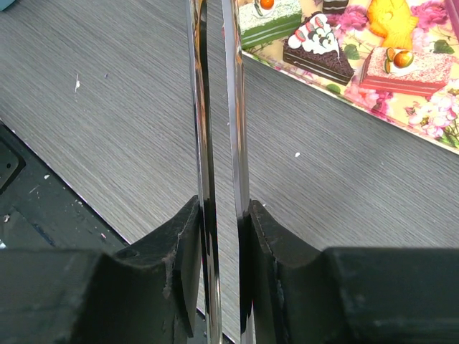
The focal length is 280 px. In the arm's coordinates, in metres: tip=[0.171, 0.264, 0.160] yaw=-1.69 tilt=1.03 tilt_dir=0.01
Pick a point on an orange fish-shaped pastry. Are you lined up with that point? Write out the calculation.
Orange fish-shaped pastry: pixel (392, 21)
Where the gripper would land, going straight down: (256, 208)
Offset right in the picture ~ 0.134 m
Offset up in the picture ~ 0.175 m
Picture right, in the arm's axes = (cos(yaw), sin(yaw)) = (cos(-1.69), sin(-1.69)) = (-0.119, -0.993)
Picture up, in the arm's axes = (-sin(yaw), cos(yaw)) = (0.993, -0.119)
Move = offset right * picture right + offset up * picture up = 0.134 * (-0.119, -0.993) + 0.175 * (0.993, -0.119) = (0.158, -0.154) m
New position = tip + move = (0.171, 0.264) + (0.158, -0.154) = (0.329, 0.110) m
Distance to move = sqrt(0.158**2 + (-0.154)**2) = 0.221 m
Lined up (within 0.02 m)? 0.221 >= 0.02, so no
